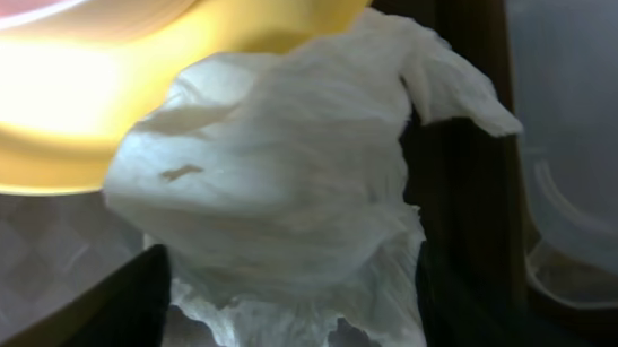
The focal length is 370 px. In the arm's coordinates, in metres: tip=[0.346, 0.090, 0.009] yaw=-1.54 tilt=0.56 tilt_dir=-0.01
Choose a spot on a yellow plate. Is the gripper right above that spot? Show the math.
Yellow plate: at (29, 124)
Going straight down, the gripper lands at: (285, 276)
Offset right in the image ≈ -0.077 m
Offset up in the image ≈ 0.041 m
Image right, in the arm's axes = (cos(yaw), sin(yaw)) = (cos(-1.54), sin(-1.54)) = (0.031, -1.000)
Image up, in the arm's axes = (-sin(yaw), cos(yaw)) = (1.000, 0.031)
Move = offset right · image right + offset up · image up = -0.077 · (0.031, -1.000) + 0.041 · (1.000, 0.031) = (0.039, 0.078) m
Goal = tip + move = (0.346, 0.090) + (0.039, 0.078) = (0.385, 0.168) m
Length of the move = √(0.039² + 0.078²) = 0.087 m
Lined up (within 0.02 m)? 0.087 ≥ 0.02, so no
